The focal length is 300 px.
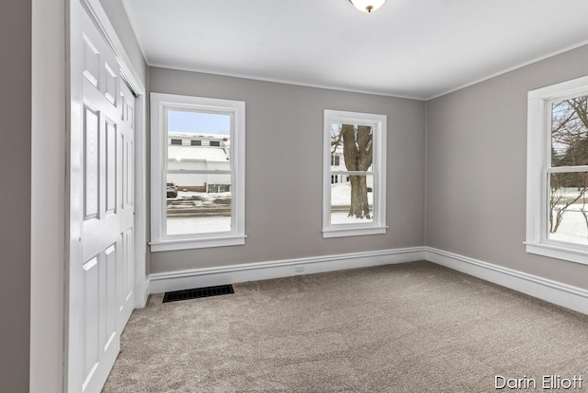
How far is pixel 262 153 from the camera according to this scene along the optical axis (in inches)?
146

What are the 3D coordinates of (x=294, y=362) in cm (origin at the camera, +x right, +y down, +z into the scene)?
(0, 113, 201)

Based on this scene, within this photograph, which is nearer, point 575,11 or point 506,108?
point 575,11

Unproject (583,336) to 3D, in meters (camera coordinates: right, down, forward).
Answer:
(2.30, 1.11, 2.36)

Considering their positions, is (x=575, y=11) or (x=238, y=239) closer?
(x=575, y=11)

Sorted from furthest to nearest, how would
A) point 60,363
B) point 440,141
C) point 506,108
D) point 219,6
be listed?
point 440,141 > point 506,108 > point 219,6 > point 60,363

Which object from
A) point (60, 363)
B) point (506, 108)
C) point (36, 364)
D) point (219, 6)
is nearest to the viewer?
point (36, 364)

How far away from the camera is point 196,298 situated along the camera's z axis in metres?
3.13

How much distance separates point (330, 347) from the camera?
2188mm

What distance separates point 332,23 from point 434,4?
2.52ft

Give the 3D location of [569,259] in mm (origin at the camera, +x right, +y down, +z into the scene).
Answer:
(2705, 620, 2918)

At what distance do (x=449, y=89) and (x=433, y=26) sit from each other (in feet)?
6.29

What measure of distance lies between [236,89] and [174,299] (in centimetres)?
249

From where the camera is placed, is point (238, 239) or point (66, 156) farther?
point (238, 239)

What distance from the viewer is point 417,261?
461 centimetres

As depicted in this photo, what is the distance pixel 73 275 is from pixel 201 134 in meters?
2.58

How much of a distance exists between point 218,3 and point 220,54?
0.86 m

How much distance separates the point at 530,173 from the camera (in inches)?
127

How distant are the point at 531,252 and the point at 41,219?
414 centimetres

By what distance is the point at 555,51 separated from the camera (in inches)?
117

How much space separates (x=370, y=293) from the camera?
129 inches

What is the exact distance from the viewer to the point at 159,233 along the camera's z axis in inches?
131

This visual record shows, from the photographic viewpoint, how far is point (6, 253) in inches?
34.2
